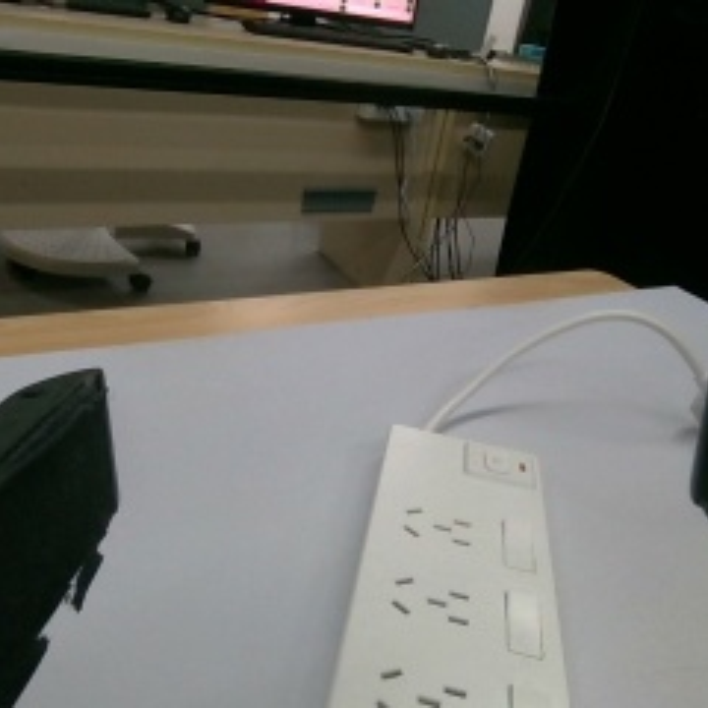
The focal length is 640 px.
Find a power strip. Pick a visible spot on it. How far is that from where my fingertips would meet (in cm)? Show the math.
Where the fingertips would meet: pixel (391, 396), depth ≈ 11.4 cm
Power strip: pixel (452, 641), depth ≈ 24.7 cm
Ahead = object depth - fingertip depth = 24.7 - 11.4 = 13.3 cm
Right of the fingertips ≈ 3.5 cm
Down from the fingertips ≈ 10.4 cm
Distance = sqrt(ahead^2 + right^2 + down^2) = sqrt(13.3^2 + 3.5^2 + 10.4^2) = 17.2 cm
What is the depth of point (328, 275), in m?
2.085
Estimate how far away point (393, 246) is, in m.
1.825
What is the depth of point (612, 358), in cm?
53.5
